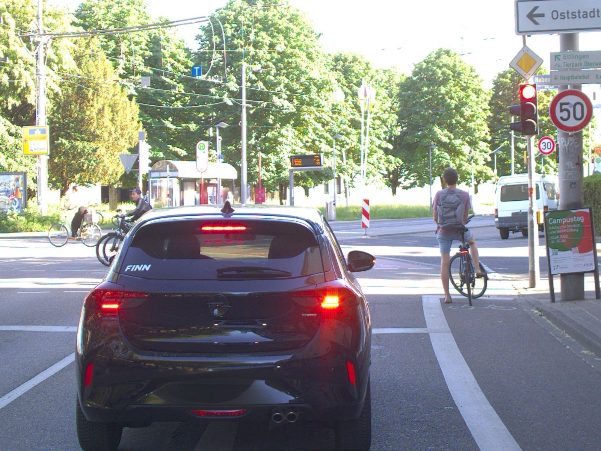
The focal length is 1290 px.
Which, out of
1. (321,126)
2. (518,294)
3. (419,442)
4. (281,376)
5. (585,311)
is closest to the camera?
(281,376)

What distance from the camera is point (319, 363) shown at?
6923 millimetres

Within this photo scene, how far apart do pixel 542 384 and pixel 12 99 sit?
2060 inches

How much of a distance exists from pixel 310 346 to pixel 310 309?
7.9 inches

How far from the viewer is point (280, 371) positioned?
689cm

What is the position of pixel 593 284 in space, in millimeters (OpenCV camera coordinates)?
(4831, 969, 21214)

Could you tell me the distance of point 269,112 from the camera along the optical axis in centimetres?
7695

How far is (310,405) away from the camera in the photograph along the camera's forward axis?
6.91 metres

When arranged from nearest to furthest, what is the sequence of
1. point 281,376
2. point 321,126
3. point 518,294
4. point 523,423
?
point 281,376, point 523,423, point 518,294, point 321,126

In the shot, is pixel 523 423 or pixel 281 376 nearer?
pixel 281 376

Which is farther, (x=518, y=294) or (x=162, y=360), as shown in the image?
(x=518, y=294)

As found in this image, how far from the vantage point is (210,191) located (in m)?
63.4

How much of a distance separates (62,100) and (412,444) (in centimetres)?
5568

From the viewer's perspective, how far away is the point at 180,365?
6966 millimetres

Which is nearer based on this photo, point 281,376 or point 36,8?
point 281,376

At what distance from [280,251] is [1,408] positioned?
297 centimetres

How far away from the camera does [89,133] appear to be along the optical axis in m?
63.4

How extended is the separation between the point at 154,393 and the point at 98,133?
57609mm

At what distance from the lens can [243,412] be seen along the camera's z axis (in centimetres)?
686

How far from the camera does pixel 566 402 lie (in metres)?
9.45

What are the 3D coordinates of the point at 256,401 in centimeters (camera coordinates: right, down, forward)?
(-24, 93, 687)

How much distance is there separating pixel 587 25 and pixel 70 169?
49818 mm

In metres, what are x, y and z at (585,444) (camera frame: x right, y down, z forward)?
(1.75, 1.34, 7.93)
